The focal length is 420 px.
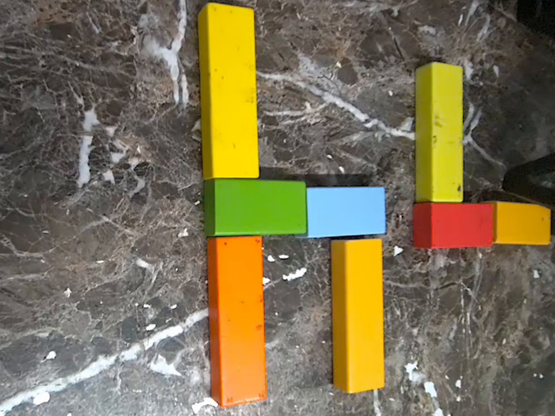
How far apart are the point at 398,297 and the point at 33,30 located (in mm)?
280

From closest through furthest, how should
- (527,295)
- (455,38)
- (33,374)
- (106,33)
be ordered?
(33,374), (106,33), (455,38), (527,295)

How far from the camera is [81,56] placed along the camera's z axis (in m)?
0.207

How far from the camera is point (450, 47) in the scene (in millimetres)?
360

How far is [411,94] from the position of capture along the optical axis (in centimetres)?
33.7

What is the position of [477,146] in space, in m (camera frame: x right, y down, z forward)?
(0.143, -0.042, 0.371)

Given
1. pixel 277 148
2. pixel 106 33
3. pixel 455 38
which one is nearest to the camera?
pixel 106 33

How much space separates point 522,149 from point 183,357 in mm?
319

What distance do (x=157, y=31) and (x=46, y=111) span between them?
0.076 m

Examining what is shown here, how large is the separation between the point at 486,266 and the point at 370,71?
0.171 m

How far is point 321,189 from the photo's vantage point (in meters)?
0.269

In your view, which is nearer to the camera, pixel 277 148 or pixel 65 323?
pixel 65 323

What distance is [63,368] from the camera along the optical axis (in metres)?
0.192

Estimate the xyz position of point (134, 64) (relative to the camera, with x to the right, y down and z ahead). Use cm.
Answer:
(-7.9, -7.4, 22.3)

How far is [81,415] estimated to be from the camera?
0.195m

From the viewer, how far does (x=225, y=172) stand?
235 millimetres

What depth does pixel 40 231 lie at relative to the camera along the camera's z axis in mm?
190

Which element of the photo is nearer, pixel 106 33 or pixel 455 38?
pixel 106 33

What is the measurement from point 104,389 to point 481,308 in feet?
0.955

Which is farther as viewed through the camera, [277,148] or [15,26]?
[277,148]

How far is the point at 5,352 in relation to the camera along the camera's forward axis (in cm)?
17.7

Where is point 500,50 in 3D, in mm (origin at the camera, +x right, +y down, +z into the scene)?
(165, -113, 391)

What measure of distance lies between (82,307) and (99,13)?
0.482 ft
